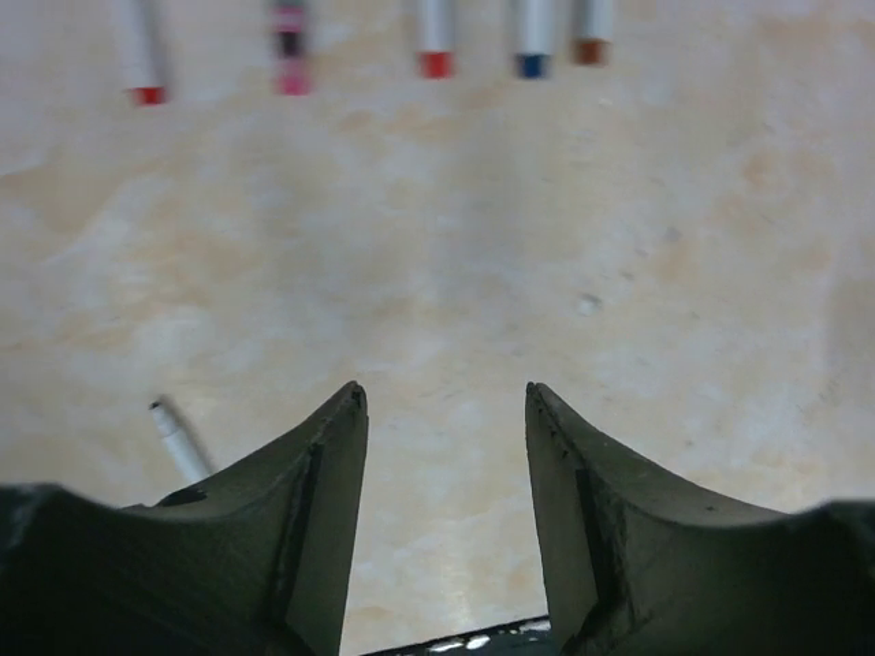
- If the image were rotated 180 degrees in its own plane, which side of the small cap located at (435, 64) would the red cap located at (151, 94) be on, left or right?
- right
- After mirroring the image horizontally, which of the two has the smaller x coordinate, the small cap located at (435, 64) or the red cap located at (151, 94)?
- the small cap
